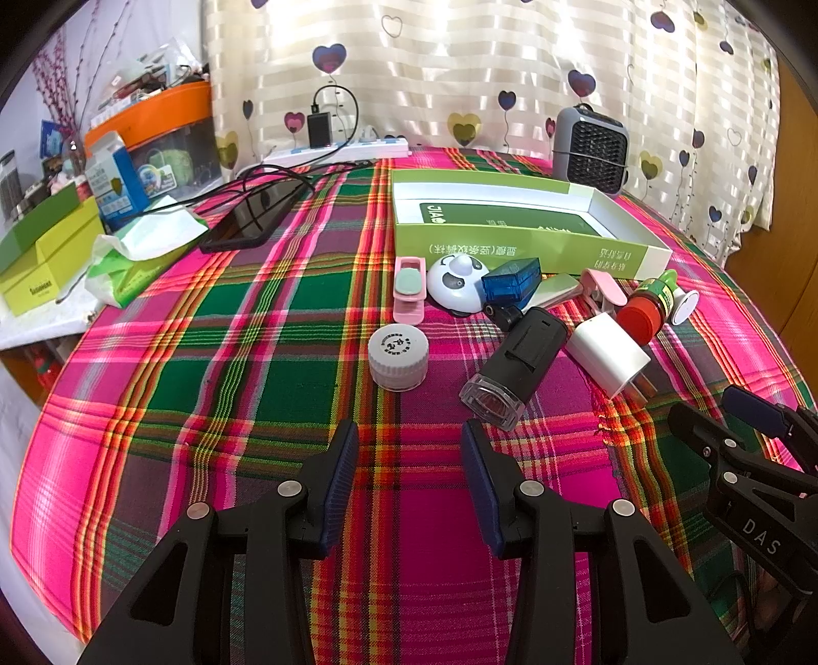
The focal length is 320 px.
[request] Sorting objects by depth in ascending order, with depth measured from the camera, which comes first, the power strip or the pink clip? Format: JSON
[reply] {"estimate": "the pink clip"}
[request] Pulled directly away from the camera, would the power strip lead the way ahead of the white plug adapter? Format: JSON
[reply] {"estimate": "yes"}
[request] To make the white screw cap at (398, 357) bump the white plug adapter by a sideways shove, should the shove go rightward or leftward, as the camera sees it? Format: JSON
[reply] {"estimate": "rightward"}
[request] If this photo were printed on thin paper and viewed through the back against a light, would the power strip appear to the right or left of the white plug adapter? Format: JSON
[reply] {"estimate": "right"}
